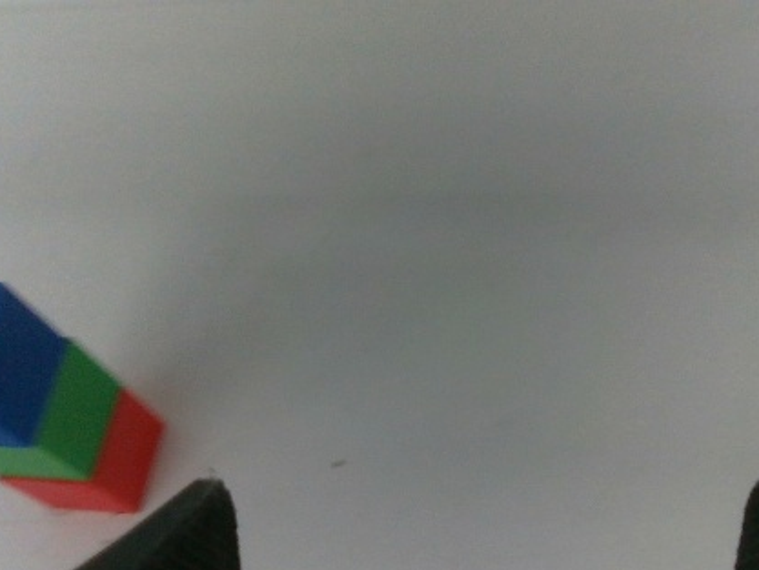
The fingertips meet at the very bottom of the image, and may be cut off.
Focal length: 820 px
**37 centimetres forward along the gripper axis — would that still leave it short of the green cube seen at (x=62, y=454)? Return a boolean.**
False

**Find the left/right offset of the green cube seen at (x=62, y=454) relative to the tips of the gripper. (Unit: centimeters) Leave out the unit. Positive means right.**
-17.1

